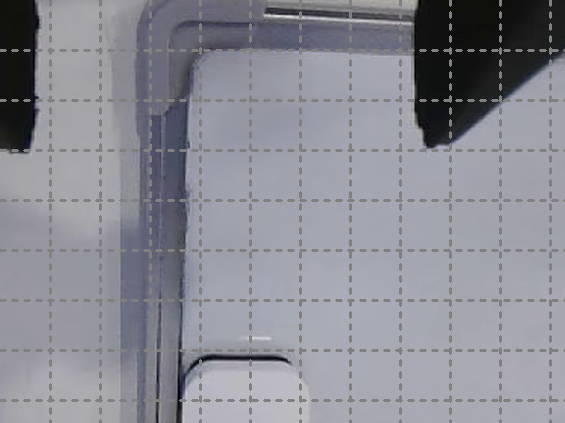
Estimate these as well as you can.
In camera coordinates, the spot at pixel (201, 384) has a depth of 34.4 cm.
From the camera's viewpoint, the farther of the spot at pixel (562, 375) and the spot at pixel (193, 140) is the spot at pixel (562, 375).
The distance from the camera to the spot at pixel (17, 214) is 33.4 cm.
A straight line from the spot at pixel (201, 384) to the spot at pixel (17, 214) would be 11.7 cm long.
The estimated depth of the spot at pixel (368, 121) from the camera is 33.8 cm.
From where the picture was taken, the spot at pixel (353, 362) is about 38.2 cm away.
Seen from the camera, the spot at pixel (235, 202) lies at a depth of 33.8 cm.
